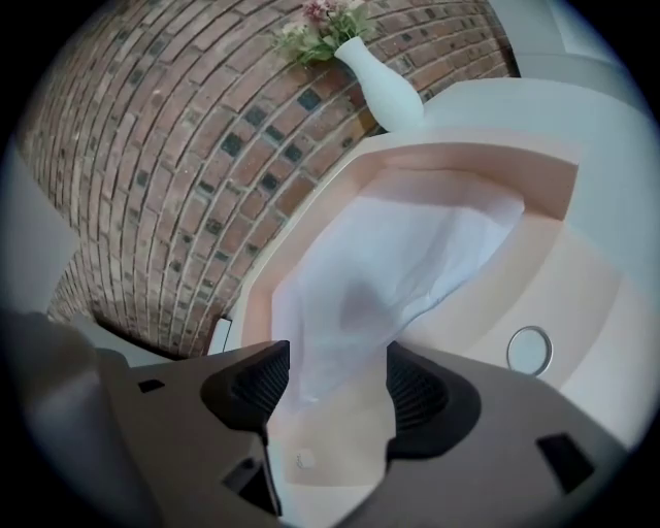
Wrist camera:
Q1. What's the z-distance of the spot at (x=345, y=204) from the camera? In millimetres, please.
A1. Around 248 millimetres

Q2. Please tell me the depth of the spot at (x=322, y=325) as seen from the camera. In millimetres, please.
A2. Around 170 millimetres

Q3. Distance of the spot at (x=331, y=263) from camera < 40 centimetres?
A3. Yes

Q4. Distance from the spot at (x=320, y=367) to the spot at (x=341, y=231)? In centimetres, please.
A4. Around 17.9 centimetres

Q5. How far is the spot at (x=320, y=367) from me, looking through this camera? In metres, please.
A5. Around 0.143 metres

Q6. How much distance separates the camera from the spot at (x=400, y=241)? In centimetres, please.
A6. Around 15.2 centimetres

